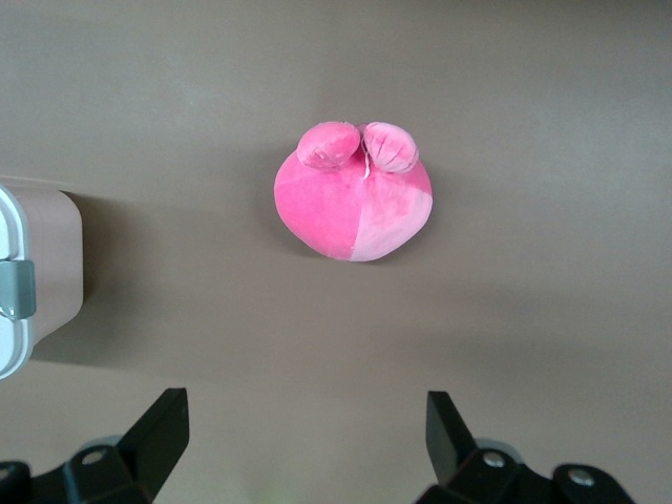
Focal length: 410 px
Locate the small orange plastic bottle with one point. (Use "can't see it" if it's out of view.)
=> can't see it
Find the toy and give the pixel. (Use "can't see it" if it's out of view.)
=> <353, 201>
